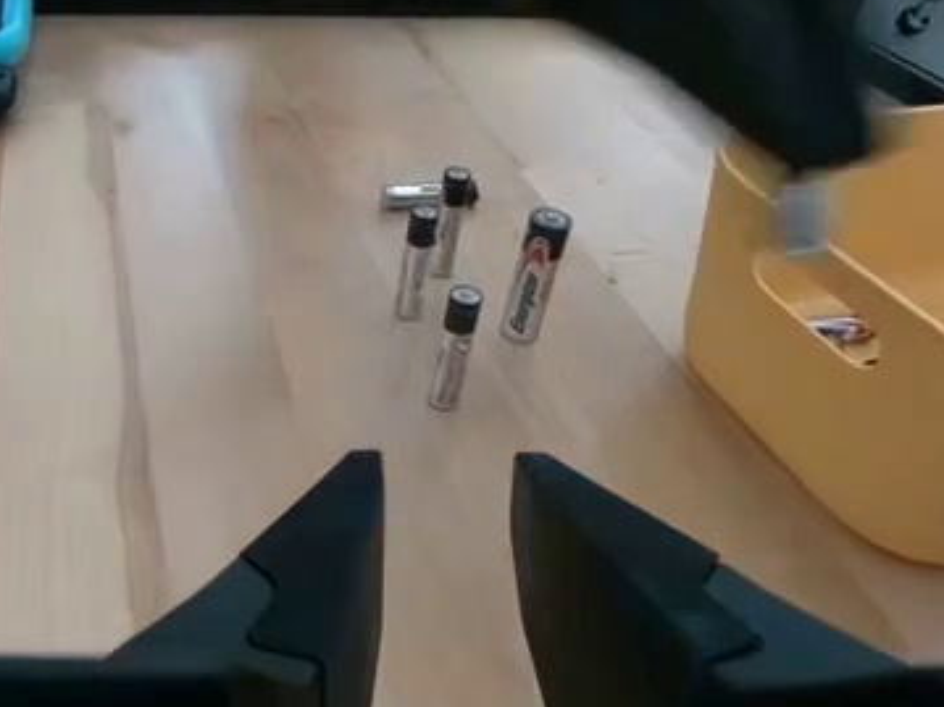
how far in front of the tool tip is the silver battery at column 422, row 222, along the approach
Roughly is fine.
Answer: 184 mm.
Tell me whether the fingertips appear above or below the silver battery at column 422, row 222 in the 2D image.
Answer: Below.
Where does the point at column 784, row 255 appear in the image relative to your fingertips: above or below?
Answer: Above.
